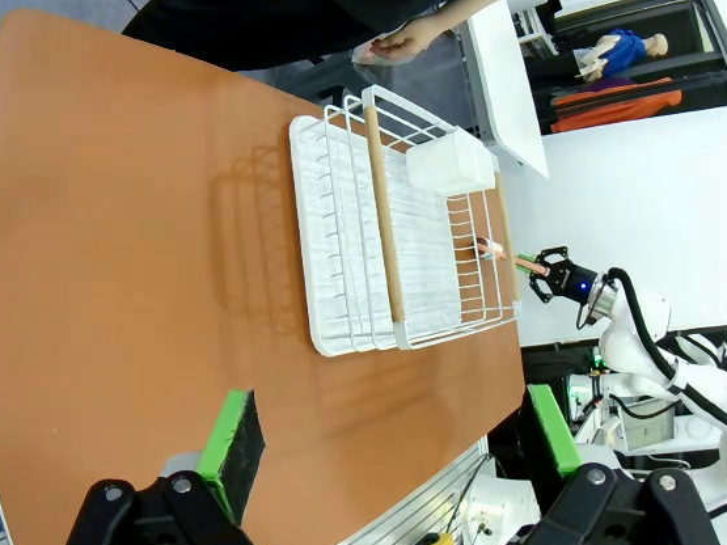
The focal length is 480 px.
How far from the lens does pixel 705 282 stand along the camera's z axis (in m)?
1.58

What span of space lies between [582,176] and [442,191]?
129.9cm

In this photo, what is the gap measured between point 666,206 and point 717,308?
47.9cm

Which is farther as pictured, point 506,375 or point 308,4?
point 506,375

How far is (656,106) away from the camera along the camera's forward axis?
85.64 inches

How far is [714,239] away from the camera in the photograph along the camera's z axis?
155.6 centimetres

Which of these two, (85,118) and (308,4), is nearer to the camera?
(85,118)

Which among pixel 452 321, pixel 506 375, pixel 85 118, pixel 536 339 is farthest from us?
pixel 536 339

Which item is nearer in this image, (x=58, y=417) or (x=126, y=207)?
(x=58, y=417)

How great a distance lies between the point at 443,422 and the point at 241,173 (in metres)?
0.55

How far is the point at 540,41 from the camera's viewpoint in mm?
2536

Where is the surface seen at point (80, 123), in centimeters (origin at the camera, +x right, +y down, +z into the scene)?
(-25.5, -13.2, 35.9)

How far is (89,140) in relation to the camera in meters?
0.37

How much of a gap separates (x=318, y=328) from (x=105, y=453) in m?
0.31

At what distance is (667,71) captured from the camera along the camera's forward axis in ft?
8.04

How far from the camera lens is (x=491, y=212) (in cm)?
121.6

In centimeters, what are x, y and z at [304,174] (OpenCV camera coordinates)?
(-7.7, -12.6, 60.6)

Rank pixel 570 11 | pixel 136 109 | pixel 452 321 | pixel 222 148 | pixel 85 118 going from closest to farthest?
pixel 85 118 → pixel 136 109 → pixel 222 148 → pixel 452 321 → pixel 570 11

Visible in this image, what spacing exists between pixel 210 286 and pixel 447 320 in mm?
527

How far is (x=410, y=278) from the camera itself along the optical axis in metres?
0.79

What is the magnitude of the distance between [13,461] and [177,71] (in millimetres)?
410

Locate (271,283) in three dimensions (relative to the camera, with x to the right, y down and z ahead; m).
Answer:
(-0.104, 0.013, 0.534)

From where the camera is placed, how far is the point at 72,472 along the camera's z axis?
309 millimetres
